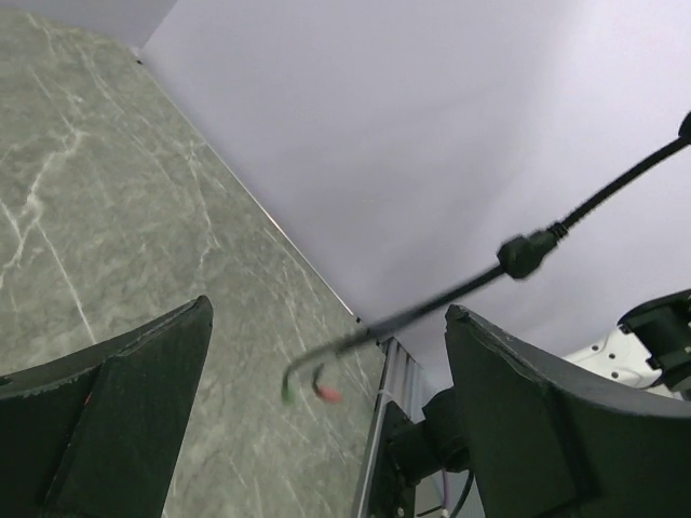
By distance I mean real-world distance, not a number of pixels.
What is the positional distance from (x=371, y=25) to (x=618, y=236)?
1.753ft

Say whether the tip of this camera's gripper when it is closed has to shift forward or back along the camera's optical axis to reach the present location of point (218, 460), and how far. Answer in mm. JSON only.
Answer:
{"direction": "forward", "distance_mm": 212}

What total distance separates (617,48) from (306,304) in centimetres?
60.1

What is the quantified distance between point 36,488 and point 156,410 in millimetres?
39

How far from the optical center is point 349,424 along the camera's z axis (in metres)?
0.544

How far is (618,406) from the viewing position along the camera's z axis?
0.209 ft

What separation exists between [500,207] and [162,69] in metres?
0.651

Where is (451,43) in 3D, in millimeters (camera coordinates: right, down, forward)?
(169, -343, 658)

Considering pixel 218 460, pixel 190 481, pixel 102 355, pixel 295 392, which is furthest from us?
pixel 295 392

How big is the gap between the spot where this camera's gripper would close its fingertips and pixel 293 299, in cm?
48.1

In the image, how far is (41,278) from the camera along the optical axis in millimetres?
334

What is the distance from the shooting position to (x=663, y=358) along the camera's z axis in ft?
1.528

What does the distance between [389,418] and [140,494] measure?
1.816 ft

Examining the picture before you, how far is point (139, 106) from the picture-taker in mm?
616

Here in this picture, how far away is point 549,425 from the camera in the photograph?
0.074 meters

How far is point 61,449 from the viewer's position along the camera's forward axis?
7.3 cm

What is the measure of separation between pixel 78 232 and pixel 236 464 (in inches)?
10.14

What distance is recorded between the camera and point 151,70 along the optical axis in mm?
751

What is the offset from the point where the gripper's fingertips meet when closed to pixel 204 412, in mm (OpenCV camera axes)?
(-120, 119, 230)

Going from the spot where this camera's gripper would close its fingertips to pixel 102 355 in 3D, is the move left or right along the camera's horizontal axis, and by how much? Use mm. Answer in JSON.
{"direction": "left", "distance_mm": 47}

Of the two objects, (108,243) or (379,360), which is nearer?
(108,243)

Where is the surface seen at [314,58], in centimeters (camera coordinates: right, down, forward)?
(-4.9, -34.0, 70.5)

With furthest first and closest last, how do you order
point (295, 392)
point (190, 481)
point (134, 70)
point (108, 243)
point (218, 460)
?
point (134, 70) > point (295, 392) > point (108, 243) > point (218, 460) > point (190, 481)

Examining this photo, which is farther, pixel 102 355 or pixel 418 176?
pixel 418 176

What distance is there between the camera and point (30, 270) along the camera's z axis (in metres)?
0.331

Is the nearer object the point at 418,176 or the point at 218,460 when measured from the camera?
the point at 218,460

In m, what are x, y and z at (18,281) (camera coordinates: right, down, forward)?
(-0.248, 0.015, 0.319)
